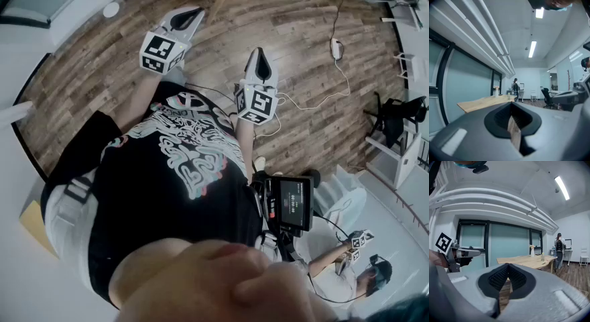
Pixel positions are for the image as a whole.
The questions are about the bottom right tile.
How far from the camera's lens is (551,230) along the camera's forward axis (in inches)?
94.80

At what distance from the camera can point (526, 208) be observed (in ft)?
3.665

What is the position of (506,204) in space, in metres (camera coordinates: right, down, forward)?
(-0.069, -0.865, 0.946)

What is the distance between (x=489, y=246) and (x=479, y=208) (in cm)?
107.7

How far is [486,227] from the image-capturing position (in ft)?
4.135

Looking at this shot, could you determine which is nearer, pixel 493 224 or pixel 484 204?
pixel 484 204

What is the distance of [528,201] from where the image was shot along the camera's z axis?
5.451 ft

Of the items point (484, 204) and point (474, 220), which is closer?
point (484, 204)

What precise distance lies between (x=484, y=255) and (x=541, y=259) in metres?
1.438

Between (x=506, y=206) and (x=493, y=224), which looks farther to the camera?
(x=493, y=224)

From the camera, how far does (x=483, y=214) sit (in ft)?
3.305

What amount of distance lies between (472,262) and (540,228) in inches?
112.18

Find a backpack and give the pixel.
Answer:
(559,245)

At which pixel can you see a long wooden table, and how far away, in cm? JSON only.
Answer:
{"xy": [529, 259], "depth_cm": 97.7}

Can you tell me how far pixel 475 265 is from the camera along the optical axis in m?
1.141

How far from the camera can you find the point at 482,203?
84.4cm

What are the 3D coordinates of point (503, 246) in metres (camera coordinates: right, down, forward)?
(-0.189, 0.149, 1.537)

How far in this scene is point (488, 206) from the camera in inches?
37.48

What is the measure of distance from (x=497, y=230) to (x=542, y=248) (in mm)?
2349
